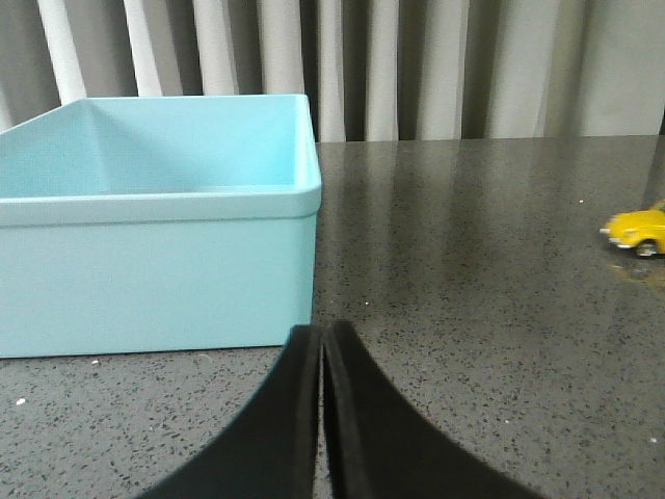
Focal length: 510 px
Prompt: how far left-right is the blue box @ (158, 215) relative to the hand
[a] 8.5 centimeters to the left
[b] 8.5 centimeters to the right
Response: a

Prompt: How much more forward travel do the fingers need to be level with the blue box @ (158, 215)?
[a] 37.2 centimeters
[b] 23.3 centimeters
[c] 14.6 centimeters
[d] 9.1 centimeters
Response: c

